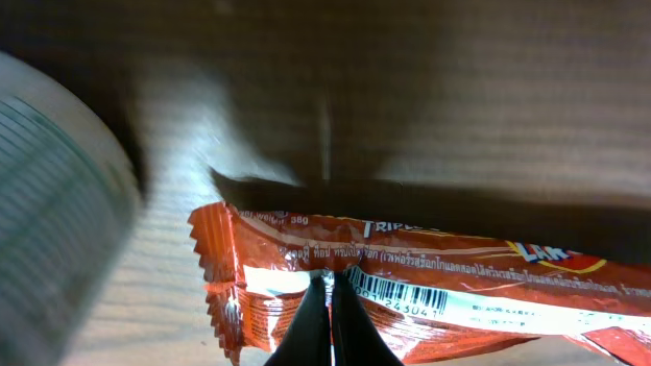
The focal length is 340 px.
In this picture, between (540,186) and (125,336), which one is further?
(125,336)

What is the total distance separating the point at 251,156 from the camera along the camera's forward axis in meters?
0.09

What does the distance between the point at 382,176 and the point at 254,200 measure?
3.5cm

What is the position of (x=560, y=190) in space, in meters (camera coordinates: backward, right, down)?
(-0.094, 0.065, 0.002)

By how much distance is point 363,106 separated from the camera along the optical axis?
0.256 ft

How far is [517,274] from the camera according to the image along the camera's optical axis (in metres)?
0.09

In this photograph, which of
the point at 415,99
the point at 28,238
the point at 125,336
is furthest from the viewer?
the point at 125,336

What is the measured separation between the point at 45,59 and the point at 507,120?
10.4 centimetres

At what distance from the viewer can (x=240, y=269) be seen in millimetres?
92

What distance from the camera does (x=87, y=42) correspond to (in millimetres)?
68

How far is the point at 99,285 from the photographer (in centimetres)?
7.3

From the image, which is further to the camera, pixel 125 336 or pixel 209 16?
pixel 125 336

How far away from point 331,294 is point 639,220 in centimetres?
9.5

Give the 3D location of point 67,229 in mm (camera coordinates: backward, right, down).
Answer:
(-62, -48, 9)

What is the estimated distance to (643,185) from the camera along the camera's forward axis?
9.4 cm

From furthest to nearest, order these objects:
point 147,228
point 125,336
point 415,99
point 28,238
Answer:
point 125,336
point 147,228
point 415,99
point 28,238

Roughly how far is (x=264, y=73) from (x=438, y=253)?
0.06m

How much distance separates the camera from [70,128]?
0.07 meters

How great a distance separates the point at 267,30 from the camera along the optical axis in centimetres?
6.8

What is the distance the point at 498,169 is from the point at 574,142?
0.062ft

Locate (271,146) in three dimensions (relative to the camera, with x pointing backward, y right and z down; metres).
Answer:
(-0.083, -0.013, -0.009)

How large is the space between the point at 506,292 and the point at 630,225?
49 mm
